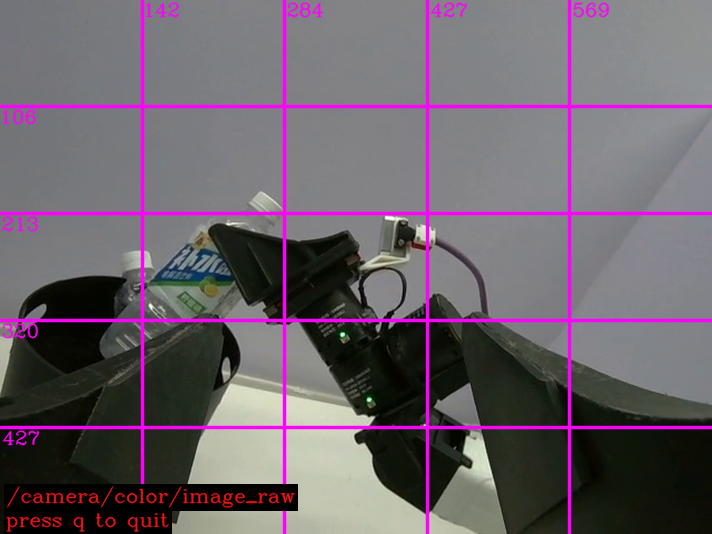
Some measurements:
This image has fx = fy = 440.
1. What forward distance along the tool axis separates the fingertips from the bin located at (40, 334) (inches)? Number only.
5
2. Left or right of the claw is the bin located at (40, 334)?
left
